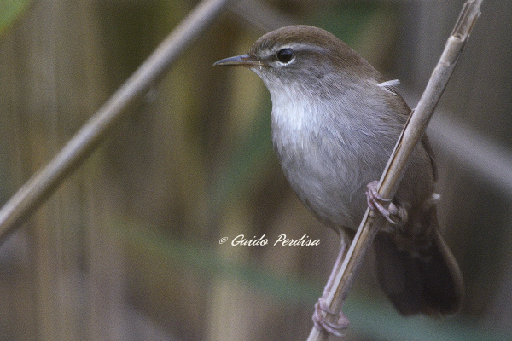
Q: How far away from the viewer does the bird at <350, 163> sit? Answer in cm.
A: 24.4 centimetres
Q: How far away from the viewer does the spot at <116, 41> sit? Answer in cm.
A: 27.9 centimetres
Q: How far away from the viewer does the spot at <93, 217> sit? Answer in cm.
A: 28.9 centimetres
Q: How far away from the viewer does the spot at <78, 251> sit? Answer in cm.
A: 28.7 centimetres
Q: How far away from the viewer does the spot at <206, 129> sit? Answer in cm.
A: 28.5 centimetres
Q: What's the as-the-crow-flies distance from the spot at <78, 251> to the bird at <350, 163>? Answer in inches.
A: 4.4 inches
